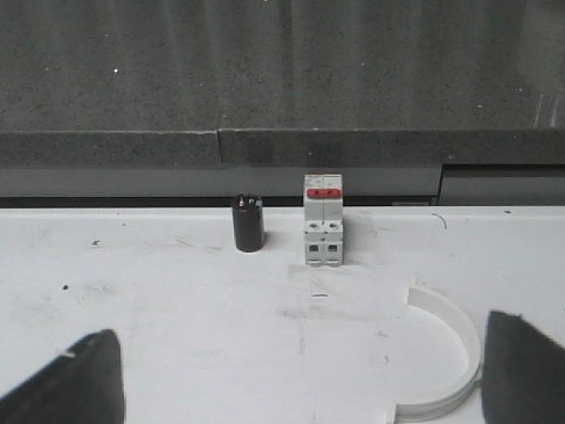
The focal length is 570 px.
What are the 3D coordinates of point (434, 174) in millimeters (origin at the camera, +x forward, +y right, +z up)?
(591, 159, 39)

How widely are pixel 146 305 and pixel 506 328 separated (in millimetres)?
436

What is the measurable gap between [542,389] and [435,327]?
1.297ft

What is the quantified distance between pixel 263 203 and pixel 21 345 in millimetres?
270

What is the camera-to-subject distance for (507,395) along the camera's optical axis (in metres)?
0.106

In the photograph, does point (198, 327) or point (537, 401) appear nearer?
point (537, 401)

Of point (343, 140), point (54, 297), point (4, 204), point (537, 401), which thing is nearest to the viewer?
point (537, 401)

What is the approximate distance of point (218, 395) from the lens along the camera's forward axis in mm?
429

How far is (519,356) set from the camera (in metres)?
0.100

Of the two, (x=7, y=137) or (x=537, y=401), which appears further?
(x=7, y=137)

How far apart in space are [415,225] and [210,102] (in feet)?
0.824

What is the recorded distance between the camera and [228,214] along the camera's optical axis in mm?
610

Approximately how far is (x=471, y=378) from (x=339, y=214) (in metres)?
0.181

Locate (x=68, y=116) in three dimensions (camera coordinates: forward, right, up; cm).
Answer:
(59.7, -22.0, 9.8)

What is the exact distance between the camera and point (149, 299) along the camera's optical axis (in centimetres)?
51.3

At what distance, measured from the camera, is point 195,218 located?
0.606 metres

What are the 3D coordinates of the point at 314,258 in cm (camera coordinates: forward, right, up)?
(53.4, 3.0, -4.4)

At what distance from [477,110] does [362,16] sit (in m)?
0.317

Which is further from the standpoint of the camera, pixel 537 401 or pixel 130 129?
pixel 130 129

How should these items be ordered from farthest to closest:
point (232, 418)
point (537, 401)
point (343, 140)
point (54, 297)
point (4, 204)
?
point (4, 204)
point (343, 140)
point (54, 297)
point (232, 418)
point (537, 401)

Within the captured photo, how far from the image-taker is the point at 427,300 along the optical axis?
48.2cm

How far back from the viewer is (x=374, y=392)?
0.424 meters

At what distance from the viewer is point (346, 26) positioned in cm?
79.1
